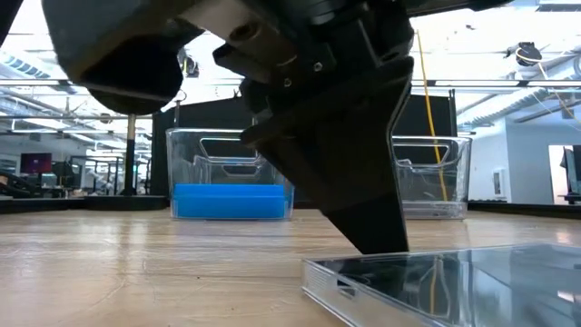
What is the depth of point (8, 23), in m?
0.32
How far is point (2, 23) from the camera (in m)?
0.32
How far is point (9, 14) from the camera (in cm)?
31.5
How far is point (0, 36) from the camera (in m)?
0.33
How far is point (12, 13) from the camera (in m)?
0.32
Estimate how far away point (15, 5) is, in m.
0.31
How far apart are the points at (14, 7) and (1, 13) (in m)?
0.01
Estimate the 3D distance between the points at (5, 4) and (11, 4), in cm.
0.4
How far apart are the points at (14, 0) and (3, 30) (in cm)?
3.8
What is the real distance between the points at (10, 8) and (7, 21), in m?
0.01
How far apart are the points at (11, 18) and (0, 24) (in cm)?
1.2
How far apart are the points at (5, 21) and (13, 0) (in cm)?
2.6
